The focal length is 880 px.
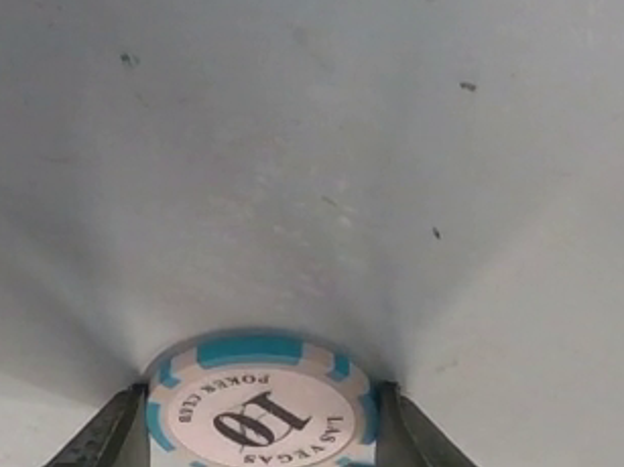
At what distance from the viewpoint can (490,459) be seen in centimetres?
16.1

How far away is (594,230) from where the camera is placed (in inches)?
4.67

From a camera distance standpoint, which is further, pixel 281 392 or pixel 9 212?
pixel 281 392

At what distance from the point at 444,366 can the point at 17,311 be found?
67mm

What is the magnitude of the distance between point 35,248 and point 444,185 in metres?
0.056

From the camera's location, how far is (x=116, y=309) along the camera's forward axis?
0.426 ft

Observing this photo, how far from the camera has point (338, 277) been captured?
0.410 ft

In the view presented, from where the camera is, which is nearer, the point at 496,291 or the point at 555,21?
the point at 555,21

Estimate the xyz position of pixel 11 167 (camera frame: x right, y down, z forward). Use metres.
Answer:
(-0.038, -0.008, 0.110)

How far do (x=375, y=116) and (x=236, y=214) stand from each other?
23mm

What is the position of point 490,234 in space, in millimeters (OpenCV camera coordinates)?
(24, 0, 119)

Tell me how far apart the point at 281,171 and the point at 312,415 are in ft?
0.161

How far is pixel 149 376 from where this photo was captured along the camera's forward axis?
5.59 inches

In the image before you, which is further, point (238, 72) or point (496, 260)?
point (496, 260)

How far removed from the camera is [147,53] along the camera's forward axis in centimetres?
9.9

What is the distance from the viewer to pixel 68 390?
0.476 feet

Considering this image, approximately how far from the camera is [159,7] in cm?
9.5

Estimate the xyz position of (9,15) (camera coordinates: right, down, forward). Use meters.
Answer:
(-0.033, -0.023, 0.095)

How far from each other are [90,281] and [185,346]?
0.020 metres

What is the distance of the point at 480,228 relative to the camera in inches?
4.65
